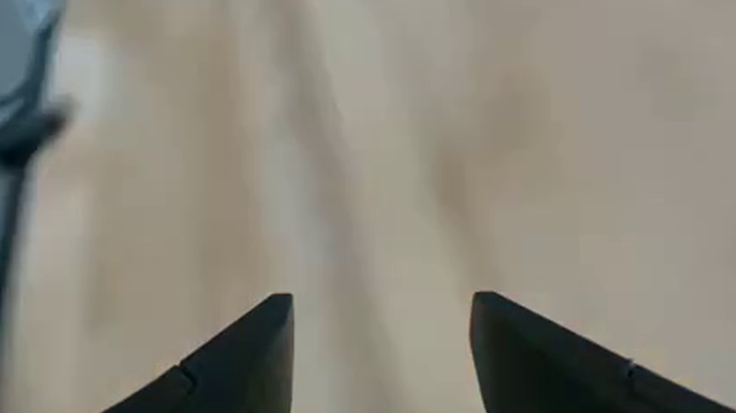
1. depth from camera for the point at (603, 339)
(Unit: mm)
About 211 mm.
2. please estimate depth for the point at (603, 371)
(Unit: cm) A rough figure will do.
It's about 7 cm away.
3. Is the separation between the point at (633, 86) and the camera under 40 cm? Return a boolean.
True
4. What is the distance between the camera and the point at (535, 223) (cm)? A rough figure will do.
The point at (535, 223) sits about 24 cm away.
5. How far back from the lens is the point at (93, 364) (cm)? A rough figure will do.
It's 25 cm away.
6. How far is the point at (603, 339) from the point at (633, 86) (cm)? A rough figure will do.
Approximately 12 cm.
